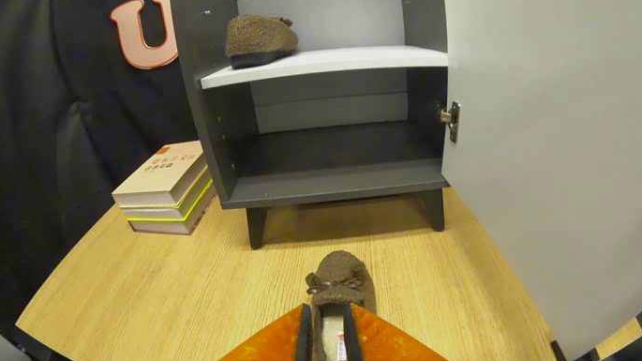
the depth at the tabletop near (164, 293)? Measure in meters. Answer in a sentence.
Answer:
The camera sees the tabletop near (164, 293) at a depth of 0.406 meters.
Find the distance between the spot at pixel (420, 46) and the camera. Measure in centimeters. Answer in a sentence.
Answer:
In camera coordinates, the spot at pixel (420, 46) has a depth of 49.8 centimeters.
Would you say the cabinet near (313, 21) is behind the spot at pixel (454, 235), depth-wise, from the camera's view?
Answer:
Yes.
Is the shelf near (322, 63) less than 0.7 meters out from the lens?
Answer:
Yes.
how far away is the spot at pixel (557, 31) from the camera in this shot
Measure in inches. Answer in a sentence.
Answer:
The z-distance from the camera to the spot at pixel (557, 31) is 5.7 inches.
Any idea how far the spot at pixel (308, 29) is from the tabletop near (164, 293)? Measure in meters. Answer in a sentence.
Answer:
The vector from the spot at pixel (308, 29) to the tabletop near (164, 293) has a length of 0.623 meters.
